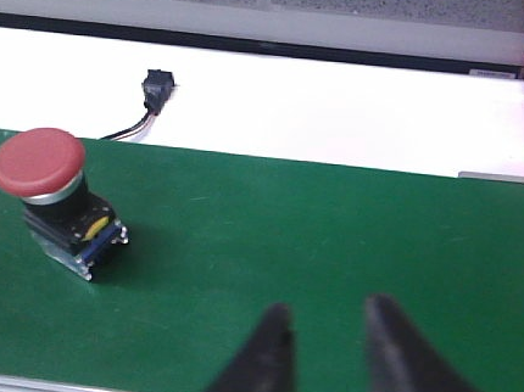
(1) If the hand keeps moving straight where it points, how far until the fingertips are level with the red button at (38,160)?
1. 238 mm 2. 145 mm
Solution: 2. 145 mm
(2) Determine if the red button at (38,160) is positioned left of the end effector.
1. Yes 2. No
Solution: 1. Yes
